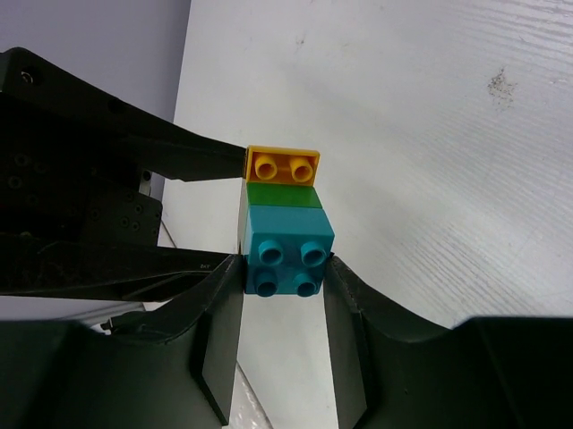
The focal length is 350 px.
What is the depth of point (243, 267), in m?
0.139
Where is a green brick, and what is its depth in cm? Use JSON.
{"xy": [261, 194], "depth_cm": 15.0}
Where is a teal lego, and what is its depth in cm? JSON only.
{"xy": [287, 240], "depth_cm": 13.2}
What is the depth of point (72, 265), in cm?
13.8
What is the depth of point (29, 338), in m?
0.033
